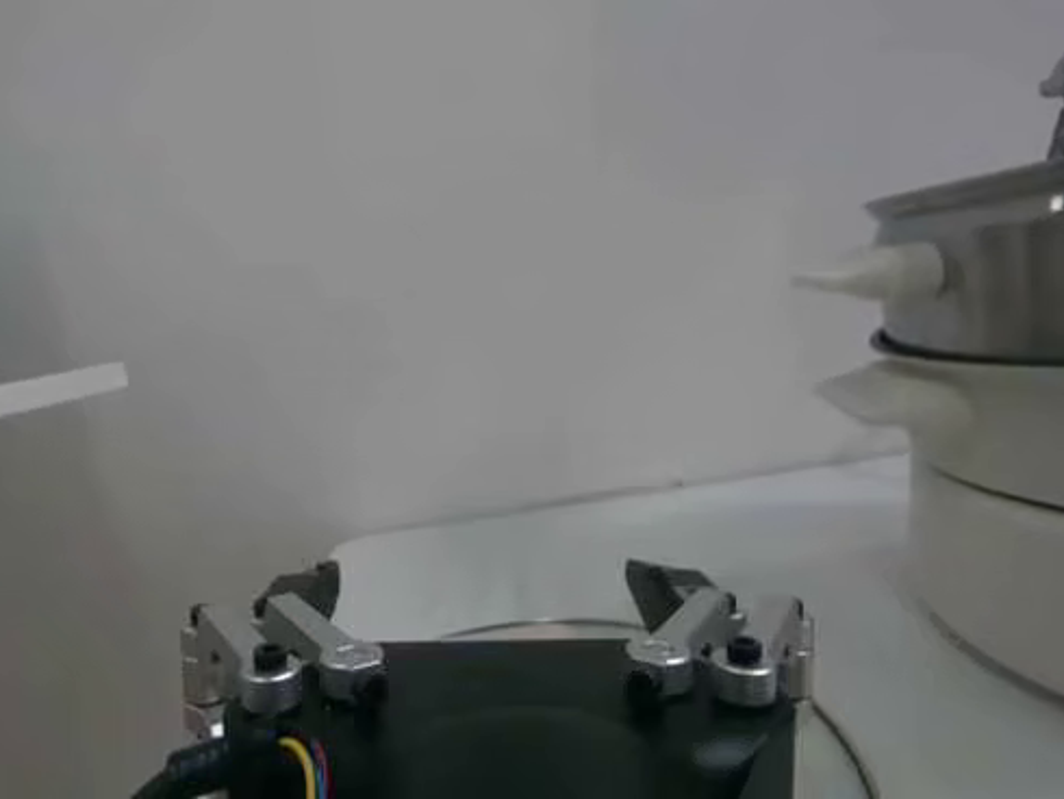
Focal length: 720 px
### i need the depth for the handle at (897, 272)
30.8cm, roughly.

